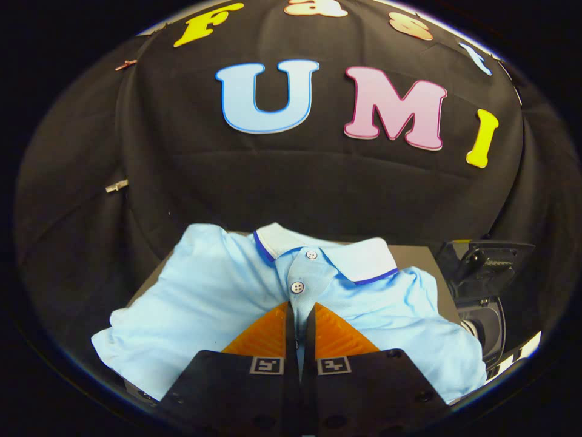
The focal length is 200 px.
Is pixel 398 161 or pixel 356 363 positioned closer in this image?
pixel 356 363

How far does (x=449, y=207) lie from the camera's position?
618 mm

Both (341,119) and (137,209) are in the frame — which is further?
(137,209)

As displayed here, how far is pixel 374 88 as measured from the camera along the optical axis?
1.431 ft

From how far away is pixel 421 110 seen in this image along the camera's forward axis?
0.441 metres

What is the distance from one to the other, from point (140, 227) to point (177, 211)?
262 millimetres

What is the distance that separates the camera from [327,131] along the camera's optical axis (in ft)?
1.789

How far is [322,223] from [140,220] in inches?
33.62

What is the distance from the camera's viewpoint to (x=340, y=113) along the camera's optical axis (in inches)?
19.86

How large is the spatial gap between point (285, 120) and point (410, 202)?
21.37 inches

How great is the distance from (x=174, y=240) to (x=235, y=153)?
60.5 cm

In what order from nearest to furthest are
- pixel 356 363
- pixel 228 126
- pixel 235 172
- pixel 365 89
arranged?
pixel 356 363 → pixel 365 89 → pixel 228 126 → pixel 235 172

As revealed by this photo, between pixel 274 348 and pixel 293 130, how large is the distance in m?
0.610

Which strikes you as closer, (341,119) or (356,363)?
(356,363)

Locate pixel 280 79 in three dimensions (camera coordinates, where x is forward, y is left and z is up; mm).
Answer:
(453, 40, 478)

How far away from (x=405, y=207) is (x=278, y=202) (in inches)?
18.71

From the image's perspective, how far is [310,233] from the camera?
0.765m

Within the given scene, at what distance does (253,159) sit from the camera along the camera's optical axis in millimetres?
623

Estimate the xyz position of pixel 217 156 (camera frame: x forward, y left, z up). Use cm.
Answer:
(62.4, 25.3, 24.4)

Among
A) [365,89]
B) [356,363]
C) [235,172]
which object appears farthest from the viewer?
[235,172]

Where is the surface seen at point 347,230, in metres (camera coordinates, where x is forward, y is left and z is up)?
(0.739, -0.217, -0.051)

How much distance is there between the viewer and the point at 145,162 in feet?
2.079

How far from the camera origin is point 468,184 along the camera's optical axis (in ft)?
1.785
